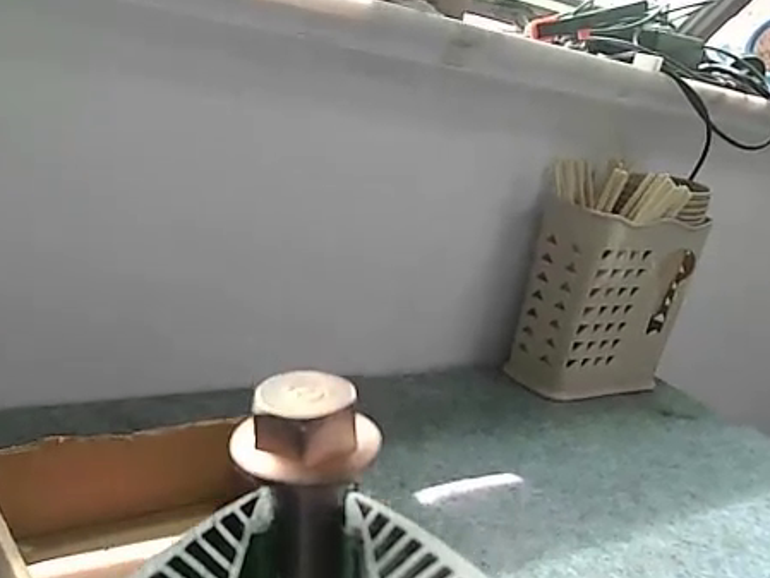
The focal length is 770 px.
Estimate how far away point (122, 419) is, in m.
0.49
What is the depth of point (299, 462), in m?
0.11
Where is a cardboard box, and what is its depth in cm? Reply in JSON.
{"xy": [67, 513], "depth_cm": 37.1}
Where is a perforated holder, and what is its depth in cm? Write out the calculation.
Pixel: (607, 282)
Endpoints: (581, 397), (627, 219)
Span in the image = √((627 - 581)² + (397 - 219)²) = 184 px
Actual span ≈ 15.4 cm
Depth = focal length · actual span / span in the image = 770 · 15.4 / 184 = 64.4 cm
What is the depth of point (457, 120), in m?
0.57
